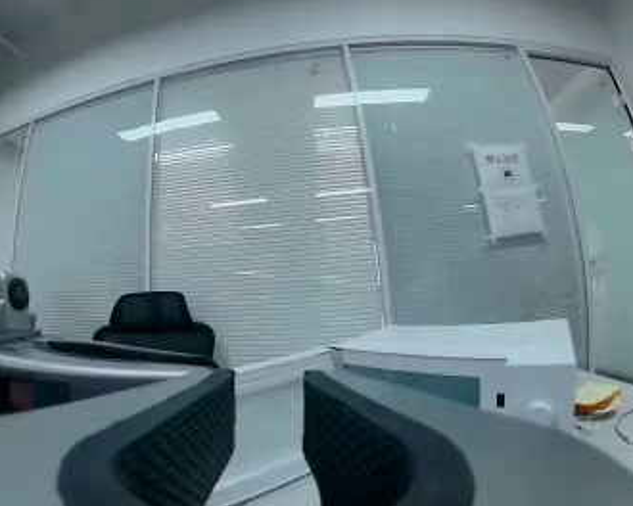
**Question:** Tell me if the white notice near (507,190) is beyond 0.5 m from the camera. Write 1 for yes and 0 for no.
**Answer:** 1

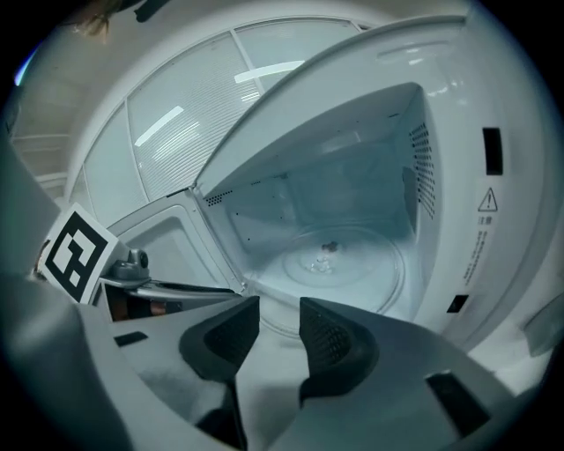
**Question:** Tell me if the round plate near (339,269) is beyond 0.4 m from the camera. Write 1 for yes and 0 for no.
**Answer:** 0

